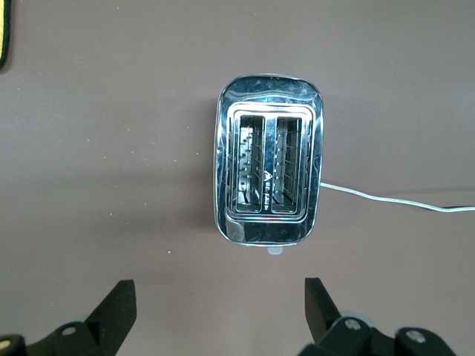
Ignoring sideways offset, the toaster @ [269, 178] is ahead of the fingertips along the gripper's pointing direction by 10 inches.
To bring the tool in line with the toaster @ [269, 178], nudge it right.
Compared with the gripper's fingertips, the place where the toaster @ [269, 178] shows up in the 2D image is higher.
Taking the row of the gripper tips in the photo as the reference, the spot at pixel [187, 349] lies below it.
